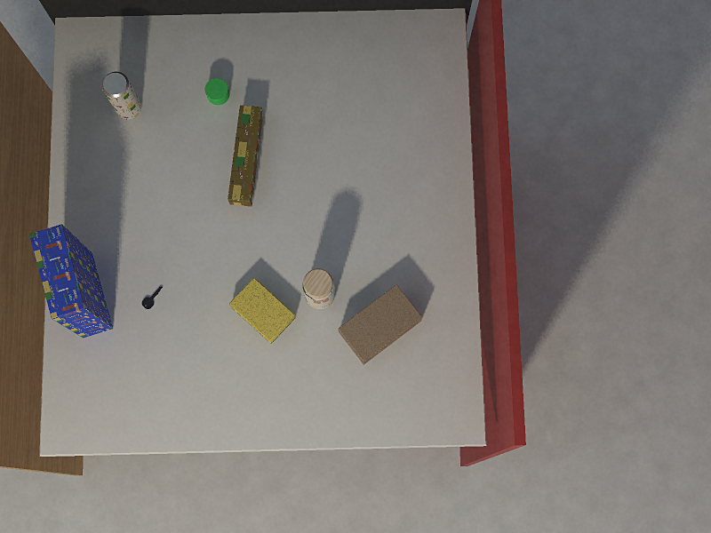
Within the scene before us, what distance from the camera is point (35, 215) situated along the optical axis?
2602 millimetres

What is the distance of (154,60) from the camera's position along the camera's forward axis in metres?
2.30

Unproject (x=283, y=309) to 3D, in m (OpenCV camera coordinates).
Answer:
(-0.140, 0.084, 2.152)

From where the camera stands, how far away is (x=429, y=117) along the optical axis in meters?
2.27

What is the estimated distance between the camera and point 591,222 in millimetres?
3139

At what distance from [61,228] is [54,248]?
37 mm

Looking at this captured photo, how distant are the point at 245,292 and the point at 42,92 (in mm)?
893

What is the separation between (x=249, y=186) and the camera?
7.207 ft

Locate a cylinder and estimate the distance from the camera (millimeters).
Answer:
(217, 91), 2250 millimeters

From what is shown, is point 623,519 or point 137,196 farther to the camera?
point 623,519

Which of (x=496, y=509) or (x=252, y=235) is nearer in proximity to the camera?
(x=252, y=235)

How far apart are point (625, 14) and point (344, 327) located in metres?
1.65

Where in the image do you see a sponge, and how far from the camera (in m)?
(262, 310), 2.151 m

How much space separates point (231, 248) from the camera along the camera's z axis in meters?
2.21

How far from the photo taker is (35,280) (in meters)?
2.60

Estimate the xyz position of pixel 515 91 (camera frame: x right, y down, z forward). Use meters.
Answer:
(0.463, -0.510, 3.223)

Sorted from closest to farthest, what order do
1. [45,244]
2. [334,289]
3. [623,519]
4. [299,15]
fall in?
[45,244] → [334,289] → [299,15] → [623,519]

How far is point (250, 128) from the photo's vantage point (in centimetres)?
222.2

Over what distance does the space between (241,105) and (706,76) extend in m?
1.62
